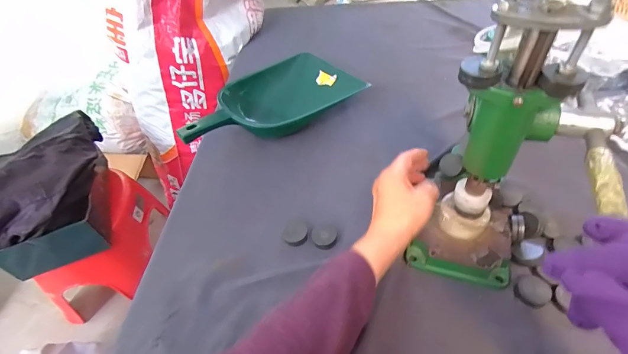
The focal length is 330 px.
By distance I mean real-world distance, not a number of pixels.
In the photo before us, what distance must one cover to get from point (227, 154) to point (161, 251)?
176mm

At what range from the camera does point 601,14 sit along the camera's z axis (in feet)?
0.74

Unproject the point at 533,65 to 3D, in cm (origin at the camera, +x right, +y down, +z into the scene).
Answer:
(17.0, -8.7, 25.9)

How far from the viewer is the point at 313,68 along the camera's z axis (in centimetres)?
65.0

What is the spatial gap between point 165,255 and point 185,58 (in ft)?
1.69

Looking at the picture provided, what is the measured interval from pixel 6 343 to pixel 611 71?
1.50m

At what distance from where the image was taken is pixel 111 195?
795 millimetres

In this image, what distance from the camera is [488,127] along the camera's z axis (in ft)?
1.01

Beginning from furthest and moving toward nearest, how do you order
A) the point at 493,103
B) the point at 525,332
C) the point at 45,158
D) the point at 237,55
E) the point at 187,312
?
the point at 237,55 > the point at 45,158 > the point at 187,312 > the point at 525,332 > the point at 493,103

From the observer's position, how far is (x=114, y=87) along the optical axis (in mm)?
1132

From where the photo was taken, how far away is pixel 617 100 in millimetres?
564

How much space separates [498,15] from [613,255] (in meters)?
0.18

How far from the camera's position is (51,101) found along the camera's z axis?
1.19 meters

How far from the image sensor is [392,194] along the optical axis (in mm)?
361

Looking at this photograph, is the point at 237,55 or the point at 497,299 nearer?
the point at 497,299

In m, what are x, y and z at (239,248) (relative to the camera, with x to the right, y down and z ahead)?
(-0.101, 0.097, 0.448)

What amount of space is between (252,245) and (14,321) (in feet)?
3.09

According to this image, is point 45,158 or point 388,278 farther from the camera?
point 45,158

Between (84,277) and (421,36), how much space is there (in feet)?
3.28

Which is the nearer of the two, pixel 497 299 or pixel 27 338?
pixel 497 299

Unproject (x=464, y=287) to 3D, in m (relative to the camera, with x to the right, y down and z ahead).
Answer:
(0.177, 0.130, 0.391)

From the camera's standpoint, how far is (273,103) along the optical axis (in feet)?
2.01

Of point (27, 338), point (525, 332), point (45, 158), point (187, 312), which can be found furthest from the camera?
point (27, 338)
